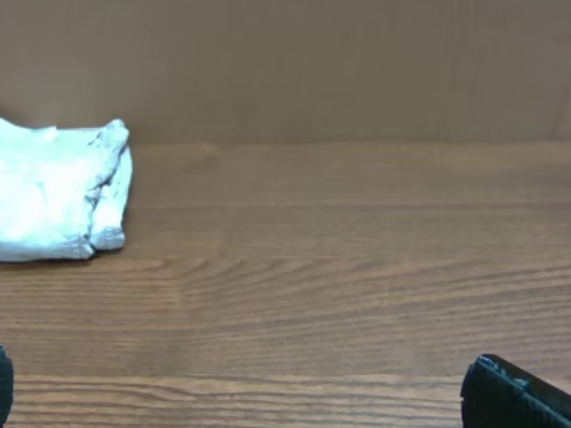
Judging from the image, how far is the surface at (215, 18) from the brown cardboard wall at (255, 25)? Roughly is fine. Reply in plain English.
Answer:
Going straight from the surface at (215, 18) to the brown cardboard wall at (255, 25) covers 46 mm.
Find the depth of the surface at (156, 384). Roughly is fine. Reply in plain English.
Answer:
The image puts the surface at (156, 384) at a depth of 294 mm.
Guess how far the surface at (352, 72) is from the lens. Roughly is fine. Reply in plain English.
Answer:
The distance between the lens and the surface at (352, 72) is 574 mm.
